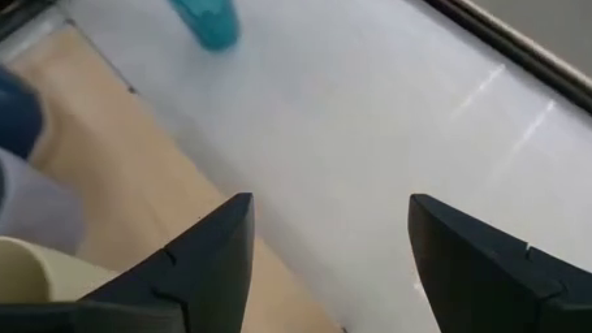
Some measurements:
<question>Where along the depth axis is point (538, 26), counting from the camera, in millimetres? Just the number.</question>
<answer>1557</answer>
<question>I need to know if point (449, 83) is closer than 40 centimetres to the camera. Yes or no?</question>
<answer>no</answer>
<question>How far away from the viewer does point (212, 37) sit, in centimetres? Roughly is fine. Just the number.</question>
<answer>54</answer>
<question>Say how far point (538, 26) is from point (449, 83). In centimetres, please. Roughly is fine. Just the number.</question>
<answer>134</answer>
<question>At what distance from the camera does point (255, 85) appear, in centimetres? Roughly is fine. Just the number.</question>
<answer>55</answer>
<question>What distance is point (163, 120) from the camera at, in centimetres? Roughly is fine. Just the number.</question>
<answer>54</answer>
